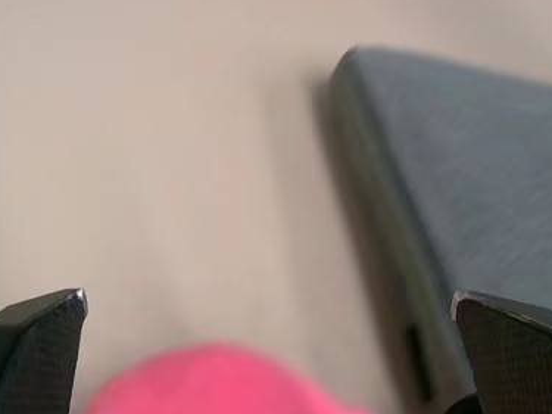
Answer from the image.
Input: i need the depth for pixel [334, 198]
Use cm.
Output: About 26.4 centimetres.
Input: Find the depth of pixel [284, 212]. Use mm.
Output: About 250 millimetres.
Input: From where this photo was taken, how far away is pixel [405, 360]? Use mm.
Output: About 217 millimetres.
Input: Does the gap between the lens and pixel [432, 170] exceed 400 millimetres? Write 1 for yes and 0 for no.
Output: 0
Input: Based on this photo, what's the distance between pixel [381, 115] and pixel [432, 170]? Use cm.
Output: About 3.6 centimetres.
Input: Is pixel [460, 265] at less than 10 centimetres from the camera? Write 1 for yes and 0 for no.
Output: 0
